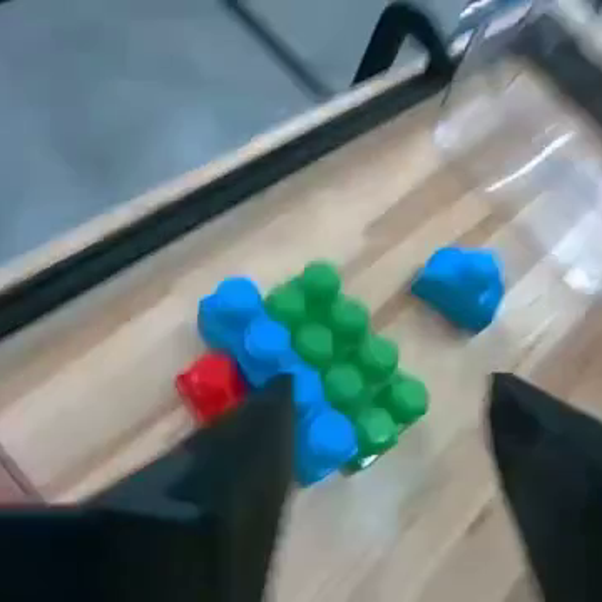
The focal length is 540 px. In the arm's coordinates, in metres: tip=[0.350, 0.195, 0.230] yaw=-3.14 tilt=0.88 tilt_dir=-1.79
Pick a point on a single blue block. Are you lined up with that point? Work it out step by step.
Single blue block: at (459, 286)
Spot straight below the gripper: (258, 533)
Error right in the image: about 0.127 m
Error up in the image: about 0.168 m
Image right, in the arm's axes = (cos(yaw), sin(yaw)) = (cos(-3.14), sin(-3.14)) = (-1.000, -0.002)
Image up, in the arm's axes = (-sin(yaw), cos(yaw)) = (0.002, -1.000)
Move = error right * image right + error up * image up = 0.127 * (-1.000, -0.002) + 0.168 * (0.002, -1.000) = (-0.127, -0.168) m
Goal = tip + move = (0.350, 0.195) + (-0.127, -0.168) = (0.223, 0.027) m
Distance to move = sqrt((-0.127)^2 + (-0.168)^2) = 0.211 m
Lined up (within 0.02 m)? 0.211 >= 0.02, so no
